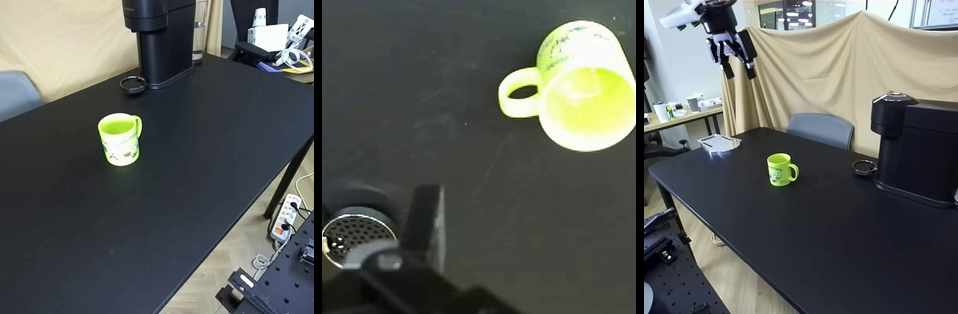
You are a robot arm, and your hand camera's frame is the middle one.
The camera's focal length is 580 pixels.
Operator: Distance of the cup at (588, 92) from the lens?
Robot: 56.3 centimeters.
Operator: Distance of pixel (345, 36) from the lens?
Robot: 56.6 centimeters.
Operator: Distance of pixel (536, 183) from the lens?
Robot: 65.7 centimeters.
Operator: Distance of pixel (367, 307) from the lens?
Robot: 11.2 centimeters.
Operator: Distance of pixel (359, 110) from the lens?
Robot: 61.3 centimeters.
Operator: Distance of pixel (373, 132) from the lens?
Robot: 62.8 centimeters.
